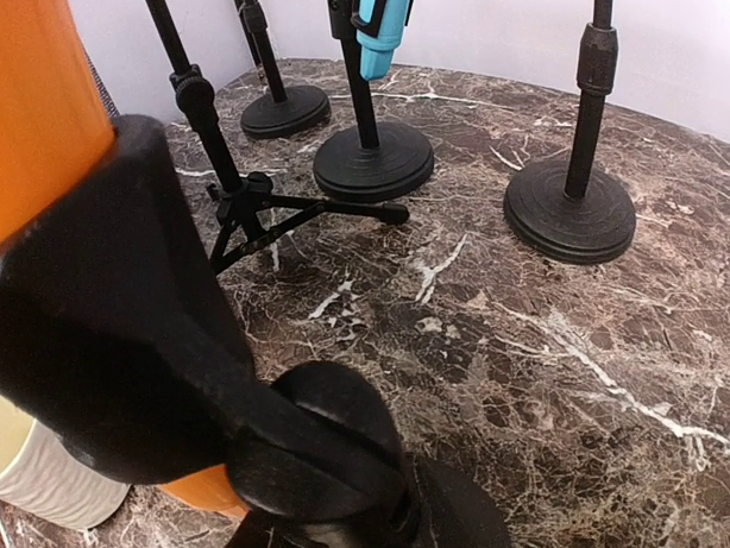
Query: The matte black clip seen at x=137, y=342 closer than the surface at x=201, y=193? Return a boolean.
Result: True
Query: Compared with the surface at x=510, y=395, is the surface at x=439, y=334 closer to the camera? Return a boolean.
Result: False
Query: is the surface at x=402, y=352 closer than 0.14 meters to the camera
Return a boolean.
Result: False
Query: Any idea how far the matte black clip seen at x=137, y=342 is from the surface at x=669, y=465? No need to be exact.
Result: ~0.25 meters
